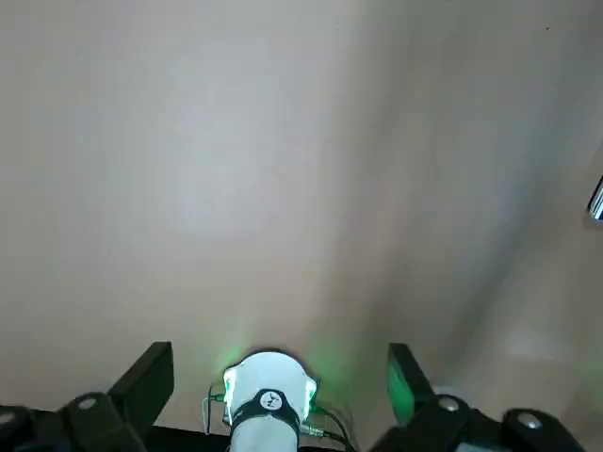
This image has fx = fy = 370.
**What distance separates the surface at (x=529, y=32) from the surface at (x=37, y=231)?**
About 33.2 inches.

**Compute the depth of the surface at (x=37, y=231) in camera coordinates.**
About 24.8 inches.

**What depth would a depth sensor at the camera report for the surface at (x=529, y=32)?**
About 20.4 inches.

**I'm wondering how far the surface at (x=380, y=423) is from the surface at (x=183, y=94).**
About 30.1 inches.

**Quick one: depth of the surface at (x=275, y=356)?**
About 28.2 inches.

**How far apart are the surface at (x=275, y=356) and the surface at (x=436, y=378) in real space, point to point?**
About 13.3 inches.

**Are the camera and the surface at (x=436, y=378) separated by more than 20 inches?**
Yes.

